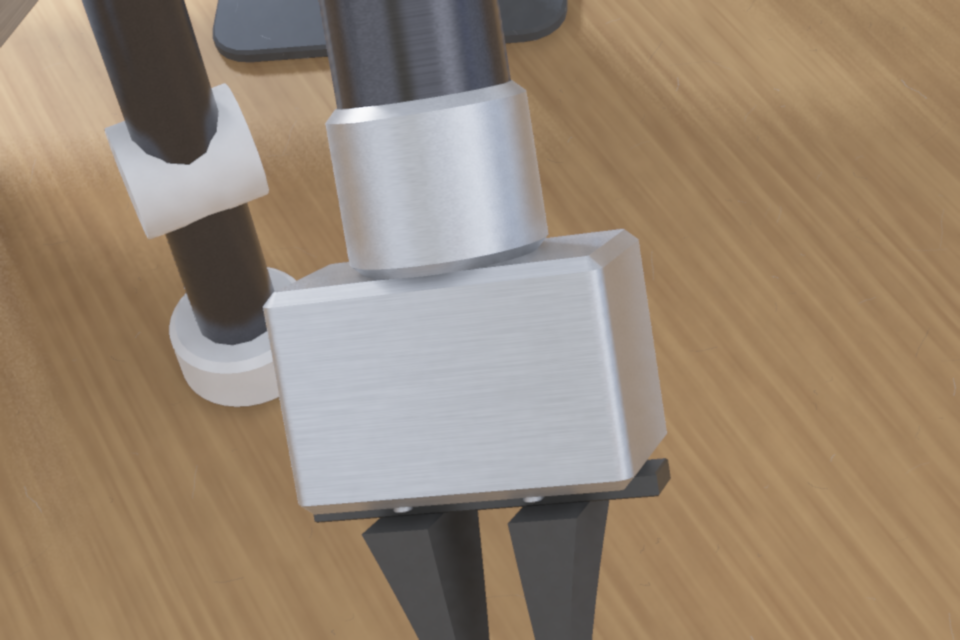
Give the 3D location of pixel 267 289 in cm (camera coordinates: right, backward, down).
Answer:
(-10.8, -100.3, -1.6)

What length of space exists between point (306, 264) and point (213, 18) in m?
0.230

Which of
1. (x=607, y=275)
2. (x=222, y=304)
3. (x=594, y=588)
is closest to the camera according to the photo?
(x=607, y=275)

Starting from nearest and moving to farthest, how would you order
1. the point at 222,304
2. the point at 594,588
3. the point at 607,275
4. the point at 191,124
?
the point at 607,275
the point at 594,588
the point at 191,124
the point at 222,304

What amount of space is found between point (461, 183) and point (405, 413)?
5.8cm

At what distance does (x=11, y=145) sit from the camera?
1187 millimetres

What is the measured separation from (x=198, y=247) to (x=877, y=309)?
0.349 m

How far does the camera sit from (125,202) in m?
1.142

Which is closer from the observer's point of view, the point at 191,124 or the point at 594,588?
the point at 594,588

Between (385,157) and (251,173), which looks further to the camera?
(251,173)

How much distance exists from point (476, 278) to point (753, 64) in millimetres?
713

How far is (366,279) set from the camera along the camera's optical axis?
0.485 meters

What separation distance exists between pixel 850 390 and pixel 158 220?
0.351 m

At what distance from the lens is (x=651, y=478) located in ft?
1.588

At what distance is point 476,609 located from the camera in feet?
1.700

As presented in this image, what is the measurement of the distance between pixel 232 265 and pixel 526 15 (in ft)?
1.011

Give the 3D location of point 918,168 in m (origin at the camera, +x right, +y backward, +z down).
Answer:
(0.240, -1.080, -0.083)

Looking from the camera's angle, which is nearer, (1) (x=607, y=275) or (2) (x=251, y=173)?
(1) (x=607, y=275)

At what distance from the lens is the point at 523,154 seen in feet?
1.570

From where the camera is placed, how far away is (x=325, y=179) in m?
1.134

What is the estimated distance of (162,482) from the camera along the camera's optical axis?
39.52 inches

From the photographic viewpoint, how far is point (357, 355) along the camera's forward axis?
0.482 metres

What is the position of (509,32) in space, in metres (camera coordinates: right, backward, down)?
(0.018, -1.183, -0.172)
